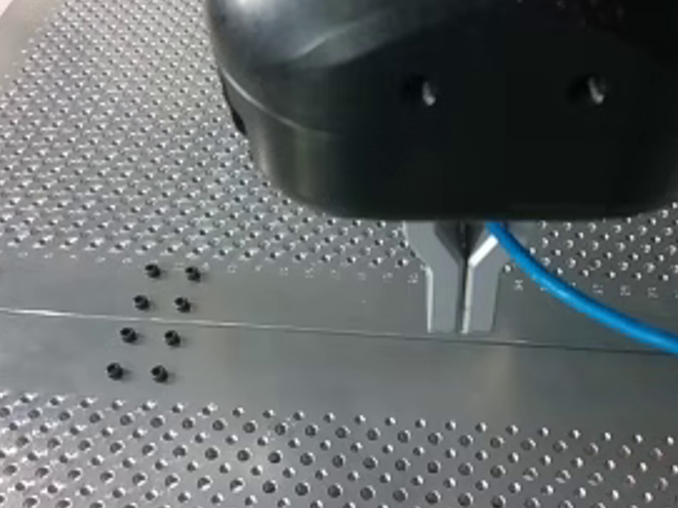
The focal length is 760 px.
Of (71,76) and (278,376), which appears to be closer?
(278,376)

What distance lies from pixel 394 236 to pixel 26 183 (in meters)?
0.312

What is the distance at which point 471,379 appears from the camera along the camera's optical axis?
20.14 inches

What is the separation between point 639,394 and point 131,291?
0.370 m

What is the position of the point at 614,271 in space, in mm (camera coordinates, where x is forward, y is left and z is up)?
(569, -211, -13)

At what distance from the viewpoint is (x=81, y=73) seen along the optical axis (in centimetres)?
76.7

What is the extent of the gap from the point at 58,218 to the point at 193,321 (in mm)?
161

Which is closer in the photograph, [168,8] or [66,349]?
[66,349]

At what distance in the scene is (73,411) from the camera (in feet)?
1.675

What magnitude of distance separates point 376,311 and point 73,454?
21.9 cm

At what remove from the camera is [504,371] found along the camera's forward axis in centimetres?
51.4

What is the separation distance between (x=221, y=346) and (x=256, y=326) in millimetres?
28

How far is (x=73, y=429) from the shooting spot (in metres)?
0.504

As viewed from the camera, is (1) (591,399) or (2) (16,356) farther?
(2) (16,356)

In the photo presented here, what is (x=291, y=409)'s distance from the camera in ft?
1.650

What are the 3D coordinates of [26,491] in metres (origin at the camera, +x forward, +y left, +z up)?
(0.475, 0.188, -0.144)

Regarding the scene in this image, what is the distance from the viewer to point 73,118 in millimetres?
719

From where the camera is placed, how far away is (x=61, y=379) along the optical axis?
0.529 meters

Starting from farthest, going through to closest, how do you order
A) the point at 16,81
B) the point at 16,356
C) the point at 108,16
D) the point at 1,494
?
the point at 108,16
the point at 16,81
the point at 16,356
the point at 1,494

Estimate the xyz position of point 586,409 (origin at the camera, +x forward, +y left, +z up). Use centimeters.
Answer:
(49.1, -16.4, -10.3)

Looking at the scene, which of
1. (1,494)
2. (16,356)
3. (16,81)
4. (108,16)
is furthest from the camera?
(108,16)

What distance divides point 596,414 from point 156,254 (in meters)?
0.347

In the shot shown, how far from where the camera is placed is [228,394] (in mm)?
513
